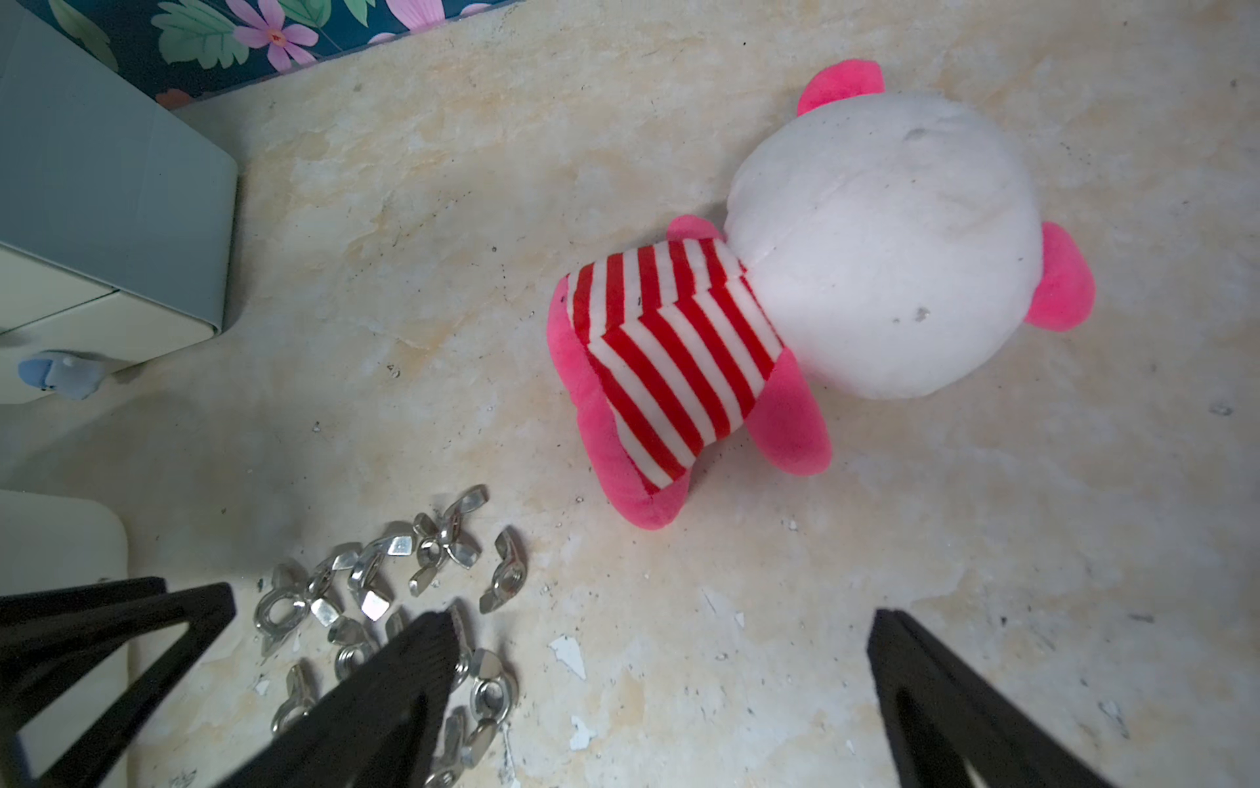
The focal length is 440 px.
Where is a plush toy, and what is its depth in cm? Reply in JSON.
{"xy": [886, 258], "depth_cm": 13.9}
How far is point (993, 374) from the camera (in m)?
0.195
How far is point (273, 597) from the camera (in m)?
0.220
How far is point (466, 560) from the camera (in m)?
0.214
